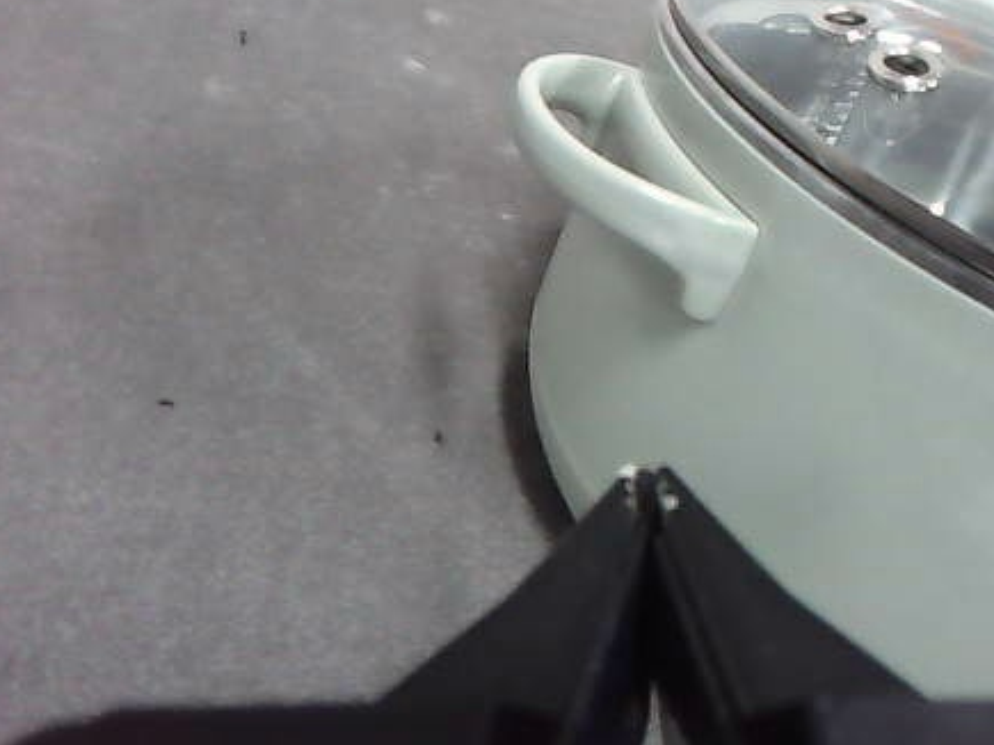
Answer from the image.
> Estimate how far the big round sage-green cooker pot at (860,430) sits to the left or right of the gripper tips.
(A) right: 4.0 cm
(B) left: 4.0 cm
(A)
> How far ahead, along the approach direction, is the big round sage-green cooker pot at (860,430) from the gripper fingers?
(A) 12.5 cm
(B) 26.4 cm
(C) 6.0 cm
(D) 55.7 cm
(C)
